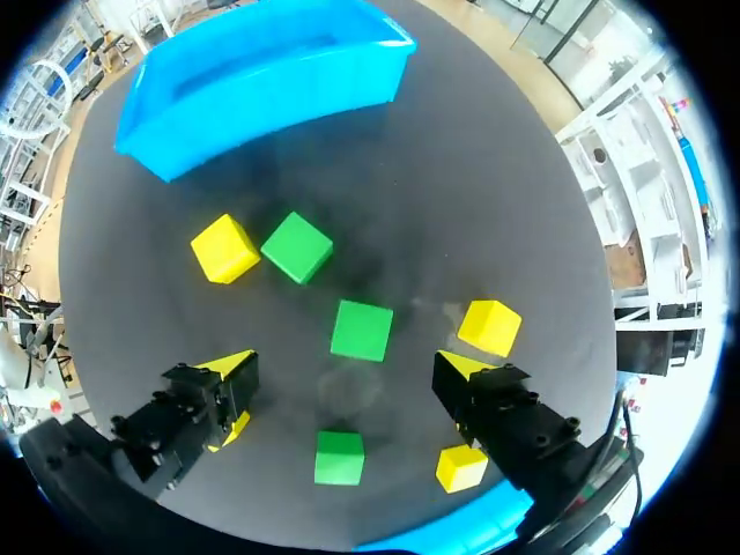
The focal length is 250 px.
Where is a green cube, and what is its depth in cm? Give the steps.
Position in the image: (361, 330)
Opposite edges: (335, 326), (389, 337)
Size in pixels = √((389 − 335)² + (337 − 326)²) = 55 px
True size ≈ 2.9 cm
Depth = focal length × true size / size in pixels = 250 × 2.9 / 55 = 13.2 cm
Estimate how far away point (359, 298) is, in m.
0.156
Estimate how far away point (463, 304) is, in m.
0.160
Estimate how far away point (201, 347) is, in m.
0.145
